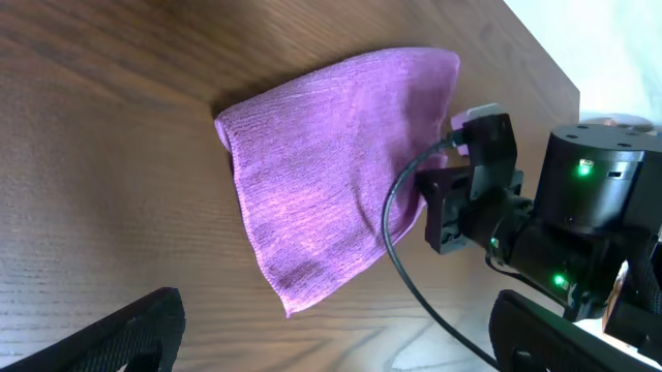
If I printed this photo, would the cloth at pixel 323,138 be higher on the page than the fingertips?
Yes.
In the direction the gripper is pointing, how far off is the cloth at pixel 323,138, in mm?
I'd say 230 mm.
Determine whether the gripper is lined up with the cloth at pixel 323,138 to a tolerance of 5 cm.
Yes.
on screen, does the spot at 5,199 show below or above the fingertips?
In the shot, the spot at 5,199 is above the fingertips.
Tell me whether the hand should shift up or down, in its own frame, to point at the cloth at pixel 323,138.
Move down.
